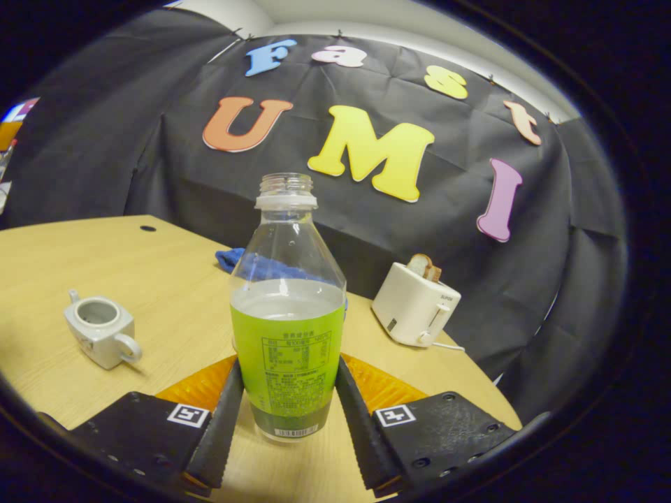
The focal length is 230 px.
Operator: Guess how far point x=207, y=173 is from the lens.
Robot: 682 mm
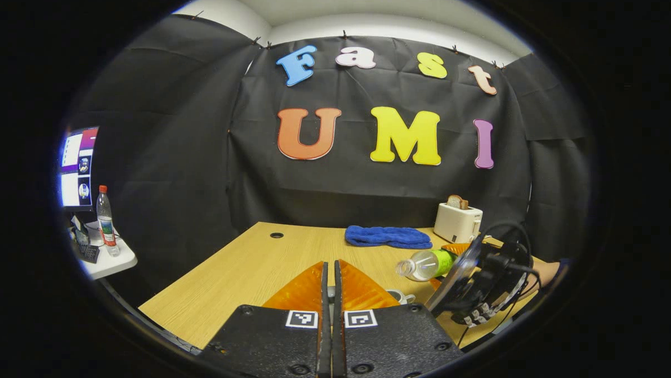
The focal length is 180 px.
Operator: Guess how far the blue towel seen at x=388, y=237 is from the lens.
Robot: 600 mm
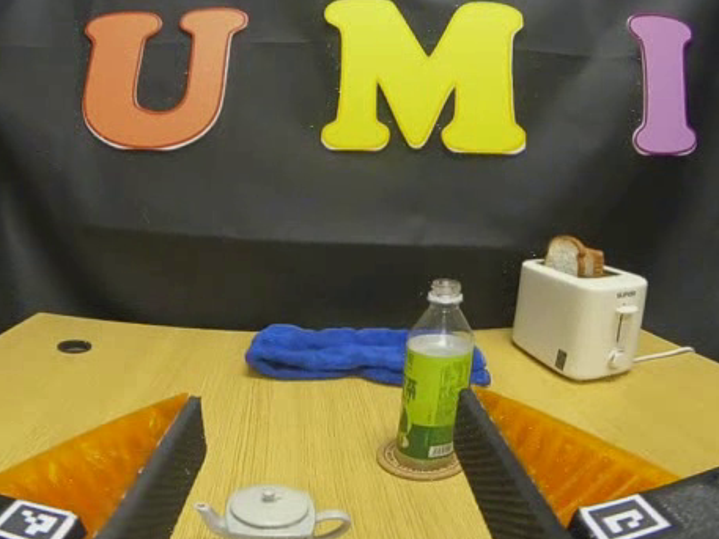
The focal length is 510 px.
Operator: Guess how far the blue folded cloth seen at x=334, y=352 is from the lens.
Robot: 663 mm
